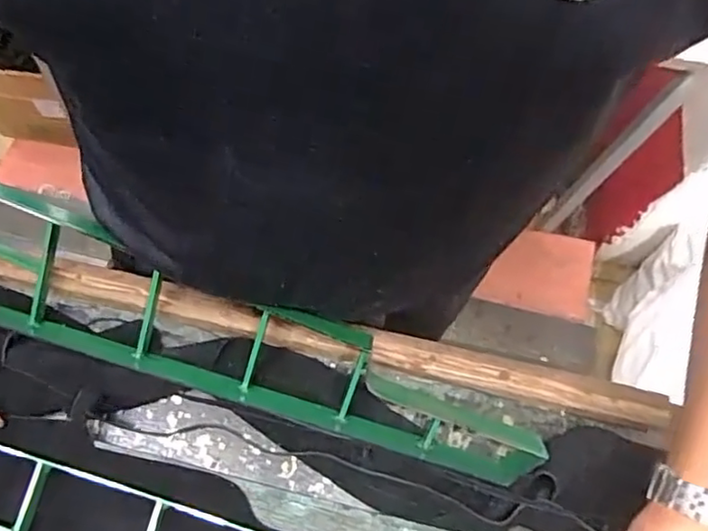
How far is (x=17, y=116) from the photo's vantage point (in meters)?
1.556

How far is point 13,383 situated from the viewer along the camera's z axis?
436mm

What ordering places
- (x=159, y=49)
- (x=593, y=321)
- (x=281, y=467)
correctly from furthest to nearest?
(x=593, y=321) > (x=281, y=467) > (x=159, y=49)

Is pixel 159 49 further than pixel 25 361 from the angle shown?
No

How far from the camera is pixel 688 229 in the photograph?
4.987ft

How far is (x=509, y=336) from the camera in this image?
158.8 cm

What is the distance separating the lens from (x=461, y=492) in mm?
457

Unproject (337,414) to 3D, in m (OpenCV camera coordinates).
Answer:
(-0.014, 0.117, 0.471)

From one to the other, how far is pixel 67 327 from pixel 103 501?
0.490 ft

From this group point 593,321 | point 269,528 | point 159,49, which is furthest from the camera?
point 593,321

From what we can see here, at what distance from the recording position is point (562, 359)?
1.490 meters

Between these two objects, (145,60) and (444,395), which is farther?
(444,395)

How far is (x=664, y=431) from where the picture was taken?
504mm

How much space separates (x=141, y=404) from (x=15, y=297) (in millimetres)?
155

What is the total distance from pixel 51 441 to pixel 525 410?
0.373 metres

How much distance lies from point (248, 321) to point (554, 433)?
0.857 feet

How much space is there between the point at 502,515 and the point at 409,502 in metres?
0.068

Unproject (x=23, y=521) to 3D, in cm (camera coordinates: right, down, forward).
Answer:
(-22.6, 17.5, 37.4)

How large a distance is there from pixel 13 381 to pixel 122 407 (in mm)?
87

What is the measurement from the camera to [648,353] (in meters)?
1.470

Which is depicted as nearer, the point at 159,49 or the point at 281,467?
the point at 159,49

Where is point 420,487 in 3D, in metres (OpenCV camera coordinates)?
(0.049, 0.167, 0.456)

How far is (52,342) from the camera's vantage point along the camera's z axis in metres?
0.469
